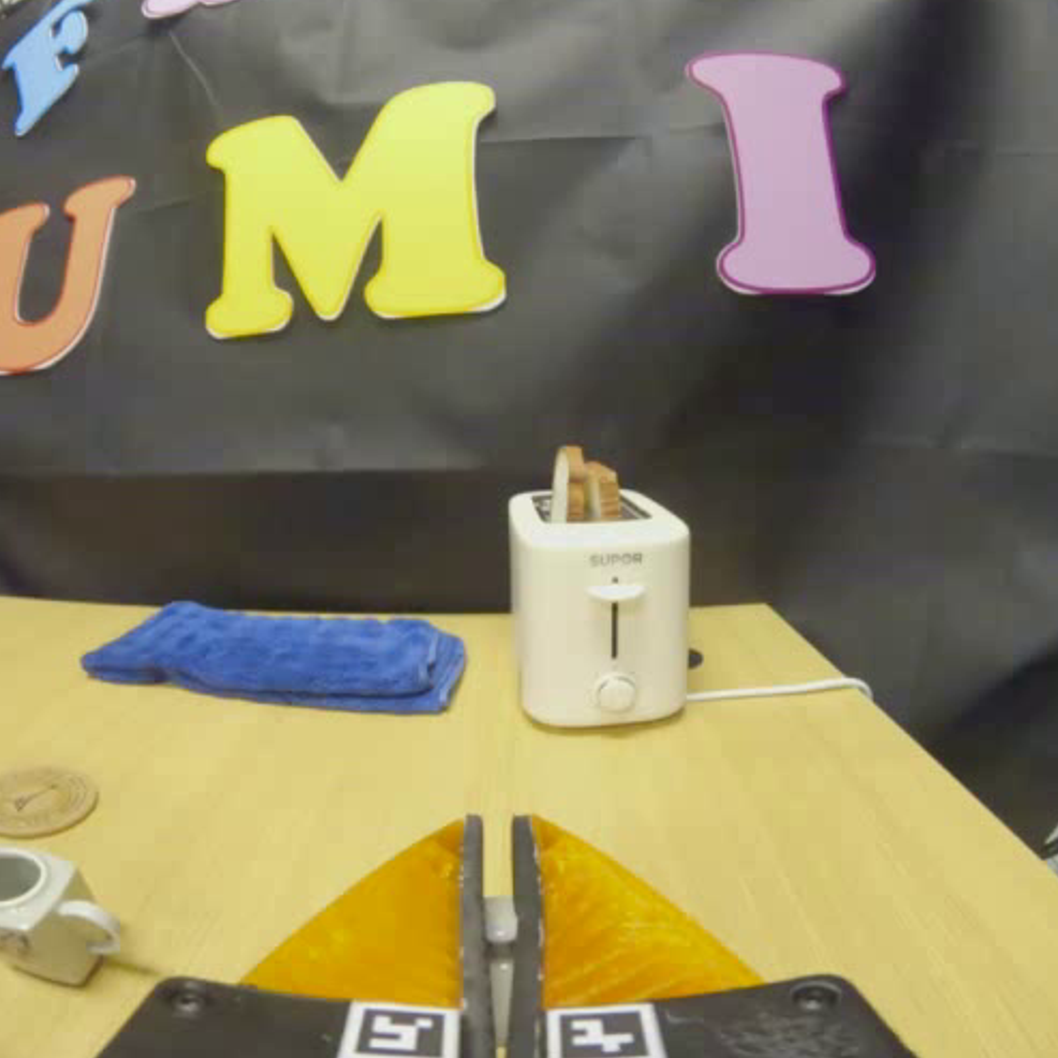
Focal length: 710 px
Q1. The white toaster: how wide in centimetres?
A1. About 12.4 centimeters.

